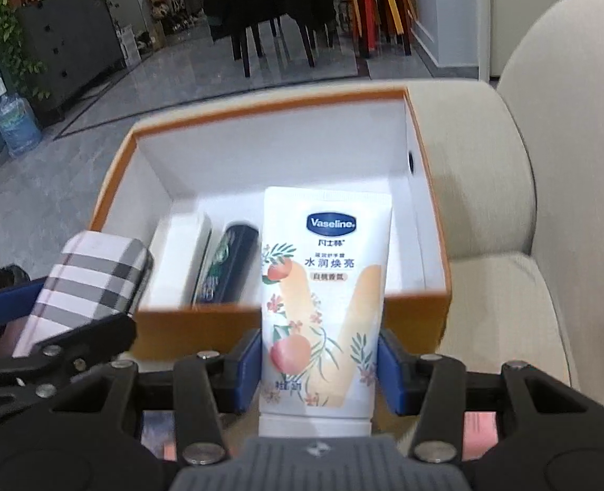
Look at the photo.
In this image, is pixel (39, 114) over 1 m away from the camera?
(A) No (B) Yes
(B) Yes
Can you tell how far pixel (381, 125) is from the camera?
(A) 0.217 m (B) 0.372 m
(B) 0.372 m
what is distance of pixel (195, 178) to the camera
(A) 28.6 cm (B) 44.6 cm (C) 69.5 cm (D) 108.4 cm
(B) 44.6 cm
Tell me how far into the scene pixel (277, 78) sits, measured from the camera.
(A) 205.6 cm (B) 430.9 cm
(A) 205.6 cm
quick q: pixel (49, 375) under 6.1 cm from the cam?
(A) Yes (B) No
(B) No
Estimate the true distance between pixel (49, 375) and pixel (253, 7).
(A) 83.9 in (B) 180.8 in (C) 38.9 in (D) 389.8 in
(A) 83.9 in
